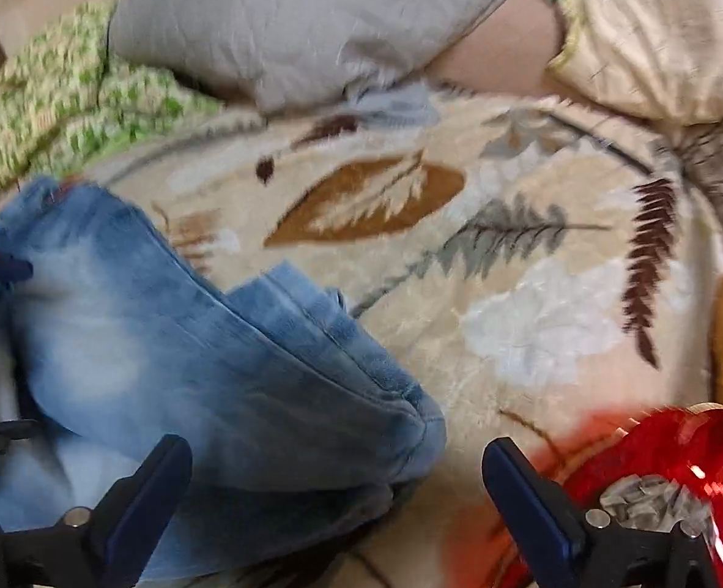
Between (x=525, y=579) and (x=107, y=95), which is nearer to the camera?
(x=525, y=579)

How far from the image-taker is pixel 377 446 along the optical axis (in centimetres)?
12.4

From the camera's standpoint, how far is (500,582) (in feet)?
0.408

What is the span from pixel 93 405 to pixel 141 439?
0.131 feet

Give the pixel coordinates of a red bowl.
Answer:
(707, 486)

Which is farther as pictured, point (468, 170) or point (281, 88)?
point (281, 88)

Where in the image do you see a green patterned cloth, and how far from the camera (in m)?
[65,89], 0.385 m

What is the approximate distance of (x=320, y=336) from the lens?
15.9cm

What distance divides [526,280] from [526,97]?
336mm

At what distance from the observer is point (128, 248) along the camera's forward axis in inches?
10.54

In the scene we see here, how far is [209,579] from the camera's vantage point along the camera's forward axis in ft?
0.429

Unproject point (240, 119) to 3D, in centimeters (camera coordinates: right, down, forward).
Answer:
(-14.7, -22.5, 42.2)

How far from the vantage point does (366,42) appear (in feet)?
1.093

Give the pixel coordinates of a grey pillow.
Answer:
(303, 3)

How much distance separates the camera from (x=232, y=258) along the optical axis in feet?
0.887

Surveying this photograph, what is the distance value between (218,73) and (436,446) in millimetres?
466

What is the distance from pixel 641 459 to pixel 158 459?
0.215 metres

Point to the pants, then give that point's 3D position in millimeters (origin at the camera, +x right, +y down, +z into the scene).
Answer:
(181, 364), at (-83, 32, 158)

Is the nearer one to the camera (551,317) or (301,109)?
(551,317)

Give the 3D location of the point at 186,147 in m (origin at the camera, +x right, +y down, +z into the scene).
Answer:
(-0.205, -0.181, 0.393)

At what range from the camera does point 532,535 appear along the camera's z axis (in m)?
0.071
